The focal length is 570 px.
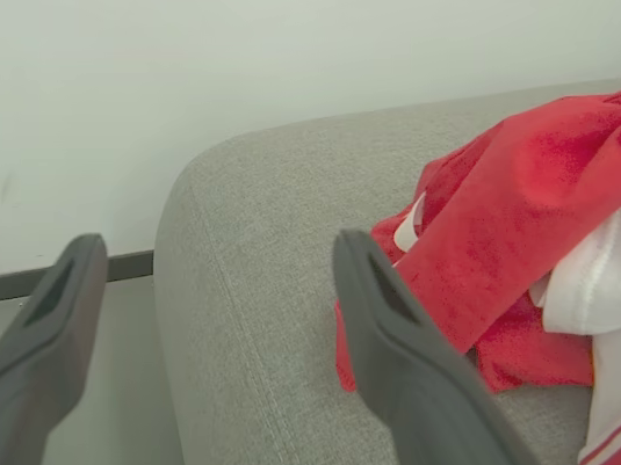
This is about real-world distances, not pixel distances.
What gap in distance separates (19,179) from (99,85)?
17.3 cm

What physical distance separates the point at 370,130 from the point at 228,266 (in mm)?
193

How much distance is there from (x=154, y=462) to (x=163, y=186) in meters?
0.383

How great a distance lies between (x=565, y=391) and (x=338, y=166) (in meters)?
0.231

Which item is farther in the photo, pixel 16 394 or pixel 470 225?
pixel 470 225

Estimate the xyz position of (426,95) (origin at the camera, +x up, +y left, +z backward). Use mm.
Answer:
(194, -158, -873)

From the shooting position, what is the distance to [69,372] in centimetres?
8.0

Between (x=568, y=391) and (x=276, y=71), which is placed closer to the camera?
(x=568, y=391)

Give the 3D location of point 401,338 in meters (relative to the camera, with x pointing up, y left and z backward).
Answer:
(-0.015, -0.013, -0.085)

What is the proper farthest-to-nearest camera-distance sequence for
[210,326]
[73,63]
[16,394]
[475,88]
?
[475,88] → [73,63] → [210,326] → [16,394]

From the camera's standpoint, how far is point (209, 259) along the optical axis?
1.331 feet

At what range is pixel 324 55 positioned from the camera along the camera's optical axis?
0.784m

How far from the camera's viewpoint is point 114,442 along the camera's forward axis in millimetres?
650

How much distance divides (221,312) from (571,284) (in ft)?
0.667

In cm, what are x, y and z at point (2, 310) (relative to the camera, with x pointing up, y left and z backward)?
(-11.6, 46.9, -79.7)

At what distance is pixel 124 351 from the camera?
2.519 ft

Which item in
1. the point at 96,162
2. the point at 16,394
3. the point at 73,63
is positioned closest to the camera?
the point at 16,394

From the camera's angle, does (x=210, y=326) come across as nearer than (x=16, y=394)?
No

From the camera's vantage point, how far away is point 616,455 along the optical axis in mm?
231

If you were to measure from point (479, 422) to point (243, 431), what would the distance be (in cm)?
25.9

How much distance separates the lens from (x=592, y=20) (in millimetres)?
887

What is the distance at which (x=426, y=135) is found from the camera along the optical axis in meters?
0.492

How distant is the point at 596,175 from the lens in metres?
0.233
